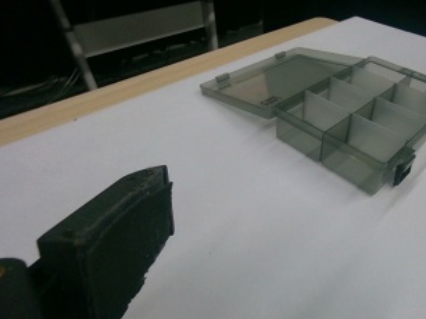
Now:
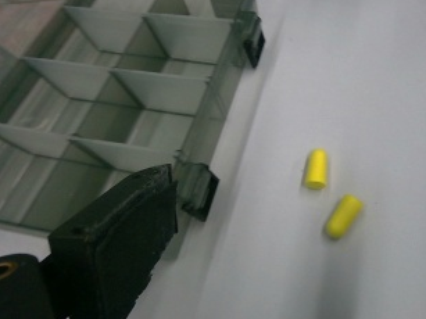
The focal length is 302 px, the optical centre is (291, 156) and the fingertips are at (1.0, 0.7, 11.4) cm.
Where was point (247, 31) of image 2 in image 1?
out of view
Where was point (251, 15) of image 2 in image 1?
out of view
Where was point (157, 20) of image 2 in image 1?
[402, 87]
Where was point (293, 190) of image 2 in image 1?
out of view
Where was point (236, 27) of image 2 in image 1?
out of view
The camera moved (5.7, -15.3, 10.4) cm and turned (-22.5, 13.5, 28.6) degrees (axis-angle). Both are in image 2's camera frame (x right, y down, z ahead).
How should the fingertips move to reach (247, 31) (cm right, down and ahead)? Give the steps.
In image 1: out of view, so can't triangulate
Estimated depth ≈ 20.4 cm
Right of the camera = (x − centre x) × depth / focal length = (247 − 291) × 20.4 / 302 = -3.0 cm
Down from the camera = (y − centre y) × depth / focal length = (31 − 156) × 20.4 / 302 = -8.4 cm
From the fingertips = (right, down, depth) − fingertips = (-3.0, -8.4, 20.4) − (1.0, 0.7, 11.4) = (-4.0, -9.1, 9.0) cm
Would closing now pinch that exact spot? no
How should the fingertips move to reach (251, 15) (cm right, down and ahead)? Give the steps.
In image 1: out of view, so can't triangulate
Estimated depth ≈ 20.6 cm
Right of the camera = (x − centre x) × depth / focal length = (251 − 291) × 20.6 / 302 = -2.7 cm
Down from the camera = (y − centre y) × depth / focal length = (15 − 156) × 20.6 / 302 = -9.6 cm
From the fingertips = (right, down, depth) − fingertips = (-2.7, -9.6, 20.6) − (1.0, 0.7, 11.4) = (-3.7, -10.3, 9.2) cm
Would closing now pinch that exact spot? no
